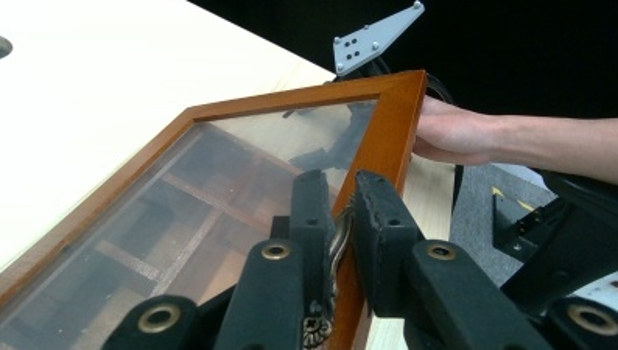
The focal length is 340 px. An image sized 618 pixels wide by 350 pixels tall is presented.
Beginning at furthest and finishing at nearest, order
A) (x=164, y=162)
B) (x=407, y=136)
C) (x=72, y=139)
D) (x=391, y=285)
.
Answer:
(x=72, y=139) > (x=164, y=162) > (x=407, y=136) > (x=391, y=285)

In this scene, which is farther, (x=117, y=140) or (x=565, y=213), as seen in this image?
(x=565, y=213)

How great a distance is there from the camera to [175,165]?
26.7cm

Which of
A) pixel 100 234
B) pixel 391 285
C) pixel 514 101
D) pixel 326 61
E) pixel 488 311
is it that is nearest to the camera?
pixel 488 311

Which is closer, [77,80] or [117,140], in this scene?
[117,140]

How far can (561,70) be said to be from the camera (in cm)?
48.4

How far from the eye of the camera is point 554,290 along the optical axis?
1.517 feet

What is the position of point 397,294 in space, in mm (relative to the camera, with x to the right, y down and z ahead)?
(21, 29, 80)

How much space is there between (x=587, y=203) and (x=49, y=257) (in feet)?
1.523

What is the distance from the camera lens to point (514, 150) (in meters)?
0.341

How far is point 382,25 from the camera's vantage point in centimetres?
30.4

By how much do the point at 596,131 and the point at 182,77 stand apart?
442 millimetres

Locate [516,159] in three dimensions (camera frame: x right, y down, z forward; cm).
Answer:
(21.5, -1.6, 35.0)

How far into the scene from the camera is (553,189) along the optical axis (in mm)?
358

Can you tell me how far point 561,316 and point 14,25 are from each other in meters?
0.524

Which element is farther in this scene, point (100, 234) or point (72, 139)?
point (72, 139)

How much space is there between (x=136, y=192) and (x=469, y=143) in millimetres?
303

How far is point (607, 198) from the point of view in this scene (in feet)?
1.089

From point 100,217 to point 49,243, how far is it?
0.032 m

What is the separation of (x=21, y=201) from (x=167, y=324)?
28.5cm

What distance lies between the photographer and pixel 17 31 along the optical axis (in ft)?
1.214

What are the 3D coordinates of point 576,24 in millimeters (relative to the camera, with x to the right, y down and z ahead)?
(353, -199, 446)

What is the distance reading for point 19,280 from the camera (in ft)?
0.623
